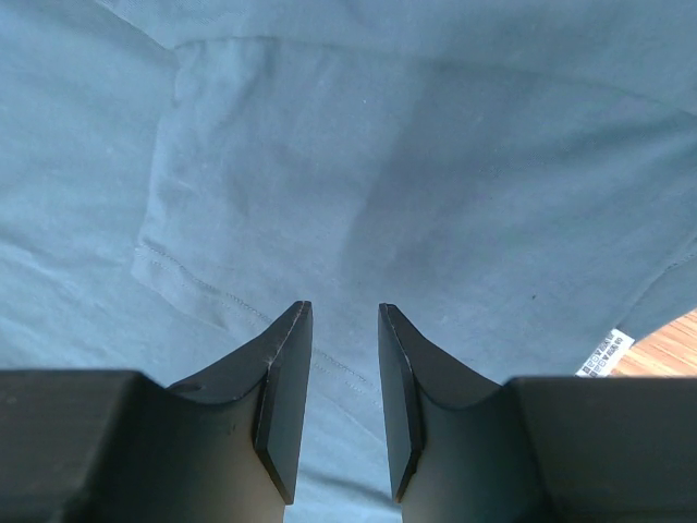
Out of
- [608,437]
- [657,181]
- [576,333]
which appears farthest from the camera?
[576,333]

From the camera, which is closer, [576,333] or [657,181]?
[657,181]

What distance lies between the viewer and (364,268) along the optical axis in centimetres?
19.4

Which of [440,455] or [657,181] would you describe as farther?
[657,181]

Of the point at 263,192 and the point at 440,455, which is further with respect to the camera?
the point at 263,192

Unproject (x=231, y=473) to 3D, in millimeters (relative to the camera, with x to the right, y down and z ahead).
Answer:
(-17, 30, 60)

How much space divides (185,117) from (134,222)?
0.192 feet

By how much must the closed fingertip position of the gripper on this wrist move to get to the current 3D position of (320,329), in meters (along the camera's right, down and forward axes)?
(-0.011, 0.015, 0.057)

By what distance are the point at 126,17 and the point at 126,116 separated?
0.040 meters

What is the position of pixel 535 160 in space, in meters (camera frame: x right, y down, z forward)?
(0.074, -0.040, 0.169)

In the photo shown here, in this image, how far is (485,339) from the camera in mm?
195

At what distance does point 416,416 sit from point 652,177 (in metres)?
0.156

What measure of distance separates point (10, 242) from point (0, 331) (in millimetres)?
58

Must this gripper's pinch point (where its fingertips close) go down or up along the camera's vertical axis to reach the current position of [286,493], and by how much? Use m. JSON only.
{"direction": "down", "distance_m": 0.036}

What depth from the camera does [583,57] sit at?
155 mm

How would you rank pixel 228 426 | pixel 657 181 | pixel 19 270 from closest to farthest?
pixel 228 426
pixel 657 181
pixel 19 270

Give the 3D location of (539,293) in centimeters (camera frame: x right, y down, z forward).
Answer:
(8.2, 1.4, 18.4)

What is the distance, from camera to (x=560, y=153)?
166mm

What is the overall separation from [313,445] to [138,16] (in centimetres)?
21.9

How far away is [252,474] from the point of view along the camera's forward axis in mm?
68

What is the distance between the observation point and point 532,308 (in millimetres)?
187

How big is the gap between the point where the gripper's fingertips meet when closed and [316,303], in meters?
0.055

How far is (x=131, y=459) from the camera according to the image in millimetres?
36

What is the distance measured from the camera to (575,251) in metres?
0.177

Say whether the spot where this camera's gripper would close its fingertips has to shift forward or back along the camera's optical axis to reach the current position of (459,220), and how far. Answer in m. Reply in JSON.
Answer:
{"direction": "forward", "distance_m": 0.031}

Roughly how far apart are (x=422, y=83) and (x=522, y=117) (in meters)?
0.041

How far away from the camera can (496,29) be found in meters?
0.157
